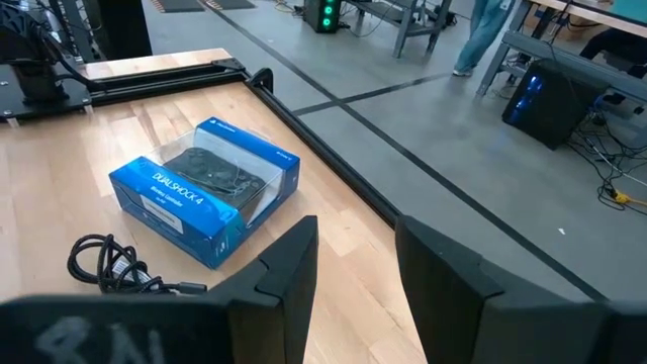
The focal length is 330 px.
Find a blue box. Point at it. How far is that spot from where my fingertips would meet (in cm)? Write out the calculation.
Where the fingertips would meet: pixel (354, 235), depth ≈ 10.9 cm
Blue box: pixel (203, 190), depth ≈ 41.5 cm
Ahead = object depth - fingertip depth = 41.5 - 10.9 = 30.6 cm
Right of the fingertips ≈ -16.3 cm
Down from the fingertips ≈ -0.5 cm
Distance = √(ahead² + right² + down²) = √(30.6² + (-16.3)² + (-0.5)²) = 34.7 cm
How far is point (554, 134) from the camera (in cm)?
281.1
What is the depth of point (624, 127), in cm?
301.2
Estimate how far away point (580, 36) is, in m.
3.299
